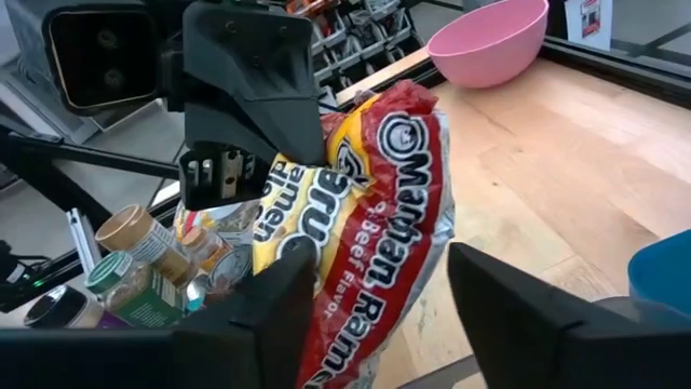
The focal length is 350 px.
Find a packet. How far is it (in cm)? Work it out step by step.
Position in the image: (370, 205)
Opposite edges: (254, 237), (453, 233)
Apparent size = √((453 − 254)² + (237 − 233)²) = 199 px
Actual size ≈ 6.6 cm
Distance from the camera = focal length × actual size ÷ apparent size = 350 × 6.6 ÷ 199 = 11.6 cm
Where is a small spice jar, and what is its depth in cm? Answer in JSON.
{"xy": [140, 296], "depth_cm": 34.3}
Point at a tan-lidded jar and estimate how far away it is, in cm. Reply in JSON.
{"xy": [131, 232], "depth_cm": 39.6}
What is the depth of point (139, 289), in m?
0.341
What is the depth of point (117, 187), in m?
3.789
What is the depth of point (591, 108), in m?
0.356
